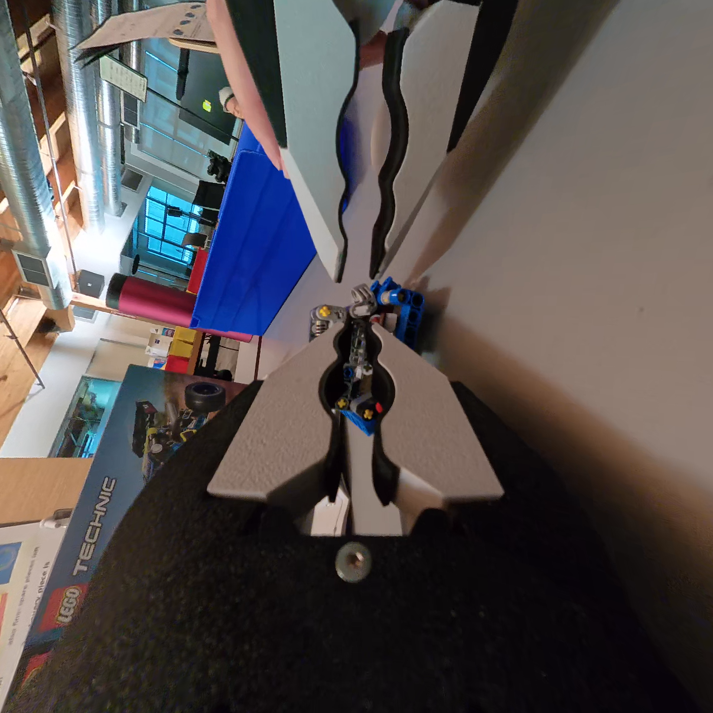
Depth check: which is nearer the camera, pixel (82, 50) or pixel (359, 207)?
Pixel (359, 207).
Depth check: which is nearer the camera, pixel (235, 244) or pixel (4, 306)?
Pixel (235, 244).
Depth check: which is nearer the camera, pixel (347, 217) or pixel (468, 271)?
Pixel (468, 271).
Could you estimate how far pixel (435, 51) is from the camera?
102 mm.
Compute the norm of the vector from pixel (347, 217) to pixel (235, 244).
121 mm.
